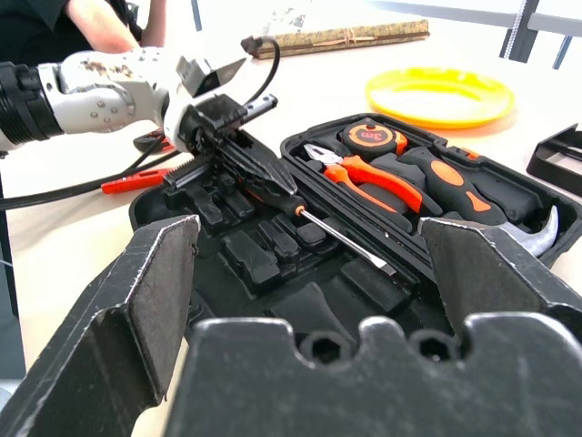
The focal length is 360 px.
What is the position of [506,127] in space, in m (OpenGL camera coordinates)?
(0.262, 0.105, -0.432)

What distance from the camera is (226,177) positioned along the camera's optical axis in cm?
32.2

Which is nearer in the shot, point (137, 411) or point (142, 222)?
point (137, 411)

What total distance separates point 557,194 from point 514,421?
303 millimetres

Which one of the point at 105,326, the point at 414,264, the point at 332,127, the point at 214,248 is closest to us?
the point at 105,326

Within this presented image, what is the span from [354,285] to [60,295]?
0.698ft

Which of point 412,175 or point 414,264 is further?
point 412,175

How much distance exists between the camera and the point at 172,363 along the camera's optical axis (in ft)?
0.245

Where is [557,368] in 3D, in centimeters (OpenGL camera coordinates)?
(3.2, -1.9, -4.3)

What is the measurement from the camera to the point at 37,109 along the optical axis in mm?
277

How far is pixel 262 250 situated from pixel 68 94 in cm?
20.0

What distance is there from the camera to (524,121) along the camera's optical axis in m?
0.441

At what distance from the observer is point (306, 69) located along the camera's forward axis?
631mm

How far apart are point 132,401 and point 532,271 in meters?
0.075

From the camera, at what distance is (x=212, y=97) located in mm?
290

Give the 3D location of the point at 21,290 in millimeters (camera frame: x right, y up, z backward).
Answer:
(-200, -58, -263)

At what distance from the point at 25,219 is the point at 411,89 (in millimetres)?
506

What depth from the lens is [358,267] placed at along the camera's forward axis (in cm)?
24.6

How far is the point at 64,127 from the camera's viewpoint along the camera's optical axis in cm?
29.2

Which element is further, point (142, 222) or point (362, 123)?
point (362, 123)

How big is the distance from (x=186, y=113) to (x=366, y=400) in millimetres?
282

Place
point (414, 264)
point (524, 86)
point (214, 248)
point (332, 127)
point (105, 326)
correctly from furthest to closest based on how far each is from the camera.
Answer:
point (524, 86)
point (332, 127)
point (214, 248)
point (414, 264)
point (105, 326)

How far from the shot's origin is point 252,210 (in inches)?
11.76
